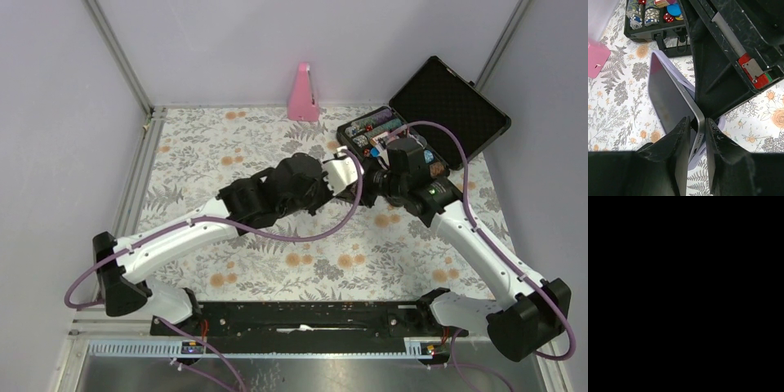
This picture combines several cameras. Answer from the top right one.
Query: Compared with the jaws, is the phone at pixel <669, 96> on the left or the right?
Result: For the phone at pixel <669, 96>, it's left.
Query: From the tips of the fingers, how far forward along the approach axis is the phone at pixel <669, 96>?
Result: 4.2 cm ahead.
